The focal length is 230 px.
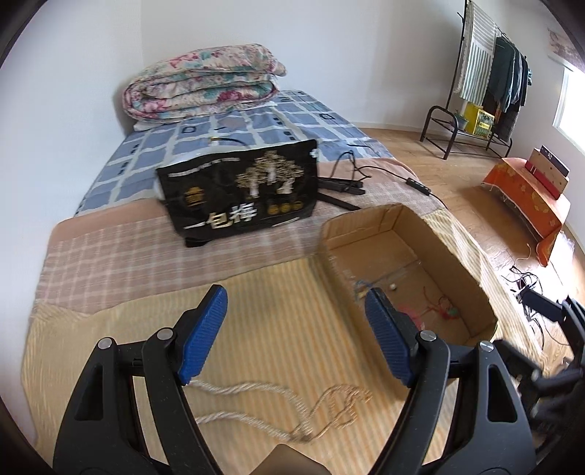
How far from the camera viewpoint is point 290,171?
32.8cm

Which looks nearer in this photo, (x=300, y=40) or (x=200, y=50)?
(x=200, y=50)

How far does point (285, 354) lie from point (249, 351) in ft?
0.143

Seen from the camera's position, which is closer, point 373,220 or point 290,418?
point 290,418

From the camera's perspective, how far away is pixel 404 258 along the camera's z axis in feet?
1.107

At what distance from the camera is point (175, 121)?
2.699 ft

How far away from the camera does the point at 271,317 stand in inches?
10.68

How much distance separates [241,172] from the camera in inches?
11.80

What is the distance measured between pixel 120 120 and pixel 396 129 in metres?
2.095

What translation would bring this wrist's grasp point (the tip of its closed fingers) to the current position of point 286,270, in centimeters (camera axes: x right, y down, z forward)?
(-1.1, 2.2, 19.0)

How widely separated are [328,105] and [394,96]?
63.7cm

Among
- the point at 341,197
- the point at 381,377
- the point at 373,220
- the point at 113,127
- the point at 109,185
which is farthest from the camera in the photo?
the point at 113,127

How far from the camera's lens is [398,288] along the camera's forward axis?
0.300m

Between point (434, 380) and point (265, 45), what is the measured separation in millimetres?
1599

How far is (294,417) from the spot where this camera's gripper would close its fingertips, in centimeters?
17.8

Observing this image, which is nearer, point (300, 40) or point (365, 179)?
point (365, 179)

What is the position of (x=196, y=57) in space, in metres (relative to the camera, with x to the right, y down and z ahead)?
(-0.404, -0.719, 0.665)

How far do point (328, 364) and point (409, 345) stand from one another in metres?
0.200

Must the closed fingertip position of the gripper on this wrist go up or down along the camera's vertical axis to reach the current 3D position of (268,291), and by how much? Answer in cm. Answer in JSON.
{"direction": "down", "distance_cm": 4.7}

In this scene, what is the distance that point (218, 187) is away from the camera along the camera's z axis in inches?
11.76

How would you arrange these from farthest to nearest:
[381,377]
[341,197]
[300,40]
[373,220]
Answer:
[300,40]
[341,197]
[373,220]
[381,377]

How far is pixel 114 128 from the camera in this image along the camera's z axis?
2.171 feet

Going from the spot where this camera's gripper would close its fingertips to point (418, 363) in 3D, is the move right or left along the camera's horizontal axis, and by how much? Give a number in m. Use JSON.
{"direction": "right", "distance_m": 0.043}

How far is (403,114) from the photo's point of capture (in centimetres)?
169.2

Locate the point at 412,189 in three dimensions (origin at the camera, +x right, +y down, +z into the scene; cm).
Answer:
(29.1, -10.3, 49.5)

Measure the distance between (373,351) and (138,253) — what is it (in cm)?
39.4

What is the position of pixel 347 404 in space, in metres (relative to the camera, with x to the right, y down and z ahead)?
(0.060, 0.197, 0.195)
